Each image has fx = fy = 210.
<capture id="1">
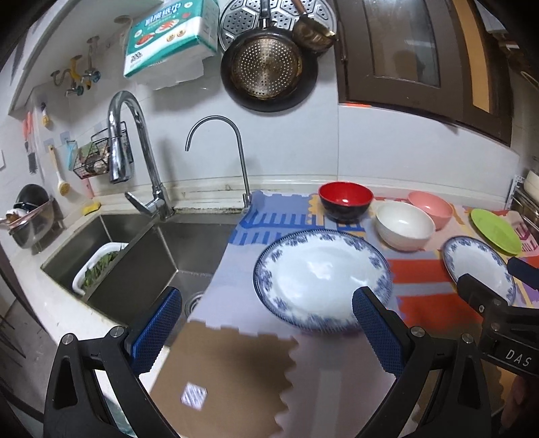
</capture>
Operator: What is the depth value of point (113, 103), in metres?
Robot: It's 0.245 metres away.
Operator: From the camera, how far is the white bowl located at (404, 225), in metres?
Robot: Close to 0.360 metres.
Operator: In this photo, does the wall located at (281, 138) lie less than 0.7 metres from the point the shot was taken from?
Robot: yes
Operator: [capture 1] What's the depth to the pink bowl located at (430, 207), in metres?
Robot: Close to 0.389 metres.
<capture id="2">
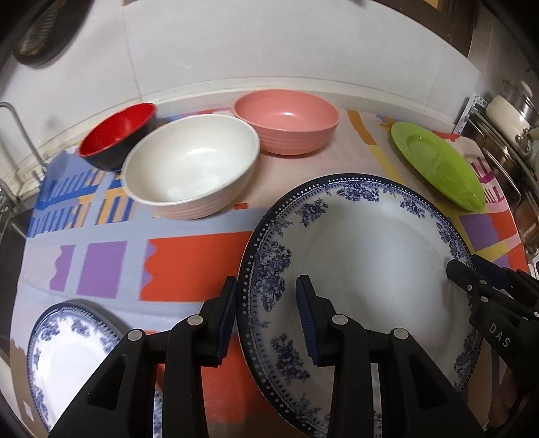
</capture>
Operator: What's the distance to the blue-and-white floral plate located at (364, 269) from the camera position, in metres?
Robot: Estimated at 0.148 metres.
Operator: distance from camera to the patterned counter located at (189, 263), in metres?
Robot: The depth is 0.158 metres.
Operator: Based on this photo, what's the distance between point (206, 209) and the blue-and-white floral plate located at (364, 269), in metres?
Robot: Somewhere around 0.130 metres.
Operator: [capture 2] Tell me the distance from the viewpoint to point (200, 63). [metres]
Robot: Roughly 0.224 metres from the viewpoint.
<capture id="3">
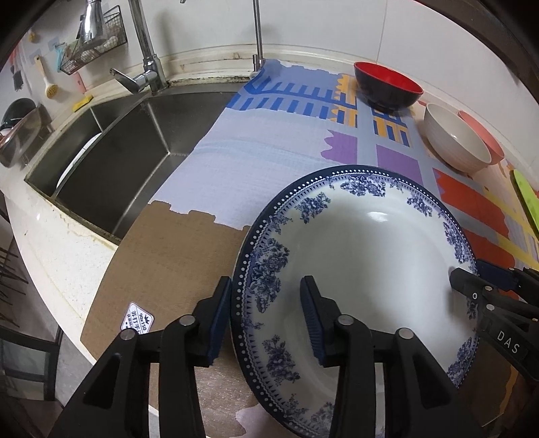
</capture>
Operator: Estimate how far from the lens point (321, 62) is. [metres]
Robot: Maybe 0.299 metres.
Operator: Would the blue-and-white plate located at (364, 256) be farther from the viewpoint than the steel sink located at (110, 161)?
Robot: no
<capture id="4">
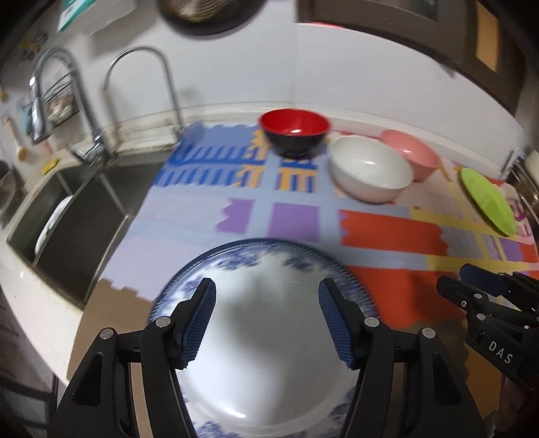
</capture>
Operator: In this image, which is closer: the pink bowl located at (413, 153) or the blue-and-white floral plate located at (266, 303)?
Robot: I'd say the blue-and-white floral plate.
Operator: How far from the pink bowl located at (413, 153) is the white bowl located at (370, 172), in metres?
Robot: Looks like 0.137 metres.
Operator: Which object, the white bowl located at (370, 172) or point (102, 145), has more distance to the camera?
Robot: Point (102, 145) is farther.
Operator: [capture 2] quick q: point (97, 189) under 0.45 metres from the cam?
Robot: yes
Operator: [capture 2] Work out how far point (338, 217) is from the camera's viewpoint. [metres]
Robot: The depth is 0.162 metres.
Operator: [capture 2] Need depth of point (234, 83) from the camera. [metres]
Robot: It's 0.262 metres away.
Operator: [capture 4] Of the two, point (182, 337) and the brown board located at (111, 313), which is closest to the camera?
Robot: Point (182, 337), it seems.
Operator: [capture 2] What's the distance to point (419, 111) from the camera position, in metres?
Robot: I'd estimate 0.296 metres.
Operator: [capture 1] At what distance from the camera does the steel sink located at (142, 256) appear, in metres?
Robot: Close to 0.479 metres.
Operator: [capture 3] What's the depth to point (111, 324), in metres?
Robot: I'd say 0.117 metres.
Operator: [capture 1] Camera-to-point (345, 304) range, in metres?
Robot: Looks like 0.248 metres.
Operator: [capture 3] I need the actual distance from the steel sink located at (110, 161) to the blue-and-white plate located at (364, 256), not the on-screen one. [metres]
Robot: Around 0.482 metres, point to point.
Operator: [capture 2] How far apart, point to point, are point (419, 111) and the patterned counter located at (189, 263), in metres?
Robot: Approximately 0.492 metres.
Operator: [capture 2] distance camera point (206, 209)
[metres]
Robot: The camera is 0.147 metres from point (206, 209).
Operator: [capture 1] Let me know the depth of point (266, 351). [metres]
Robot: Somewhere near 0.211 metres.
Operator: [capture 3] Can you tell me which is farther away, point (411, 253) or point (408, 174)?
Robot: The more distant is point (408, 174).
